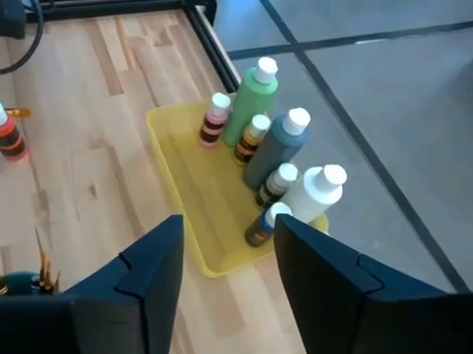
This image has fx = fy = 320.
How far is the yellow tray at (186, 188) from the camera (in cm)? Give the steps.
True size: about 25.5 cm
Edges: (173, 104), (242, 266)
Apparent size = sqrt((242 - 173)^2 + (266 - 104)^2) = 176 px
Distance = focal length * true size / apparent size = 320 * 25.5 / 176 = 46.4 cm
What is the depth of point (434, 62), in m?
2.27
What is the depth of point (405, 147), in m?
1.82
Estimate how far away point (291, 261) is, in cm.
9.0
